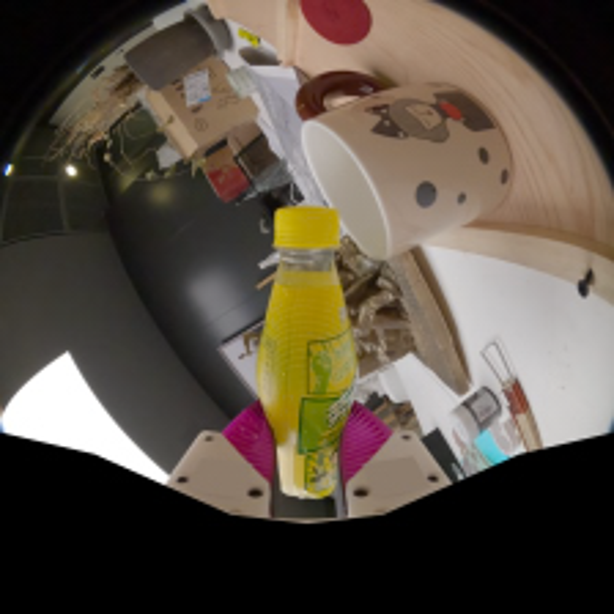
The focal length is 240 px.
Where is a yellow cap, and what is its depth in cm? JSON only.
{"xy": [305, 228], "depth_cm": 9.7}
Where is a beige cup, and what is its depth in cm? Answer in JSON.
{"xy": [412, 171], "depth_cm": 7.3}
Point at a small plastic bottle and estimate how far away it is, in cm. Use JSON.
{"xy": [308, 352], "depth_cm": 10.1}
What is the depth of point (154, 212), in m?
2.141
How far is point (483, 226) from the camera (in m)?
0.118
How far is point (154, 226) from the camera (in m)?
2.180
